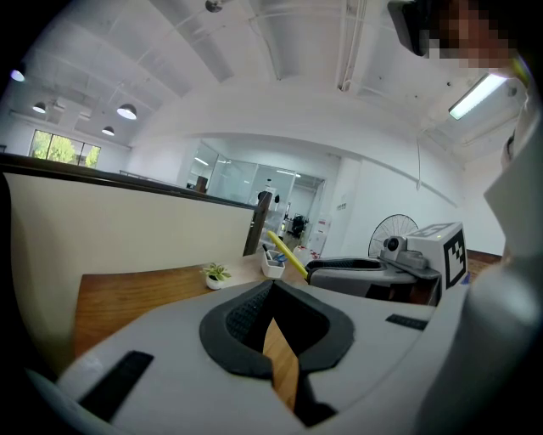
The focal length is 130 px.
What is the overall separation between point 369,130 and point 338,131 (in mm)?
528

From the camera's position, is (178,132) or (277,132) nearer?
(277,132)

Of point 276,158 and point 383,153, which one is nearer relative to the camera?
point 383,153

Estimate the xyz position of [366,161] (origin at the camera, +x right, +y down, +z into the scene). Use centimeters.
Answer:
(139.1, -81.0, 153.7)

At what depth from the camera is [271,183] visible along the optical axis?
12.491ft

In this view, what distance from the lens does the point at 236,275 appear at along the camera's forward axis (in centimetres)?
50.6

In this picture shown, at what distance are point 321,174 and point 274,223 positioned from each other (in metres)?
1.947

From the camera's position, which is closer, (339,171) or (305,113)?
(305,113)

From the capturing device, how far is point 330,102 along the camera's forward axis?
1.629 meters

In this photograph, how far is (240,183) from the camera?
401.0 cm

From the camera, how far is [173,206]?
45.0cm

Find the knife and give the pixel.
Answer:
(287, 252)

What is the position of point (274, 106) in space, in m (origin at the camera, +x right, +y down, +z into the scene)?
(0.046, -1.919, 1.837)

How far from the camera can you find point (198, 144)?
2.911 m

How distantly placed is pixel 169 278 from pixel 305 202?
14.818ft

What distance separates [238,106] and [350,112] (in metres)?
2.025

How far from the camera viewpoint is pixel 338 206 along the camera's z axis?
7.594 feet

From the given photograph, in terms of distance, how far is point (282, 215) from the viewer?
12.324 feet
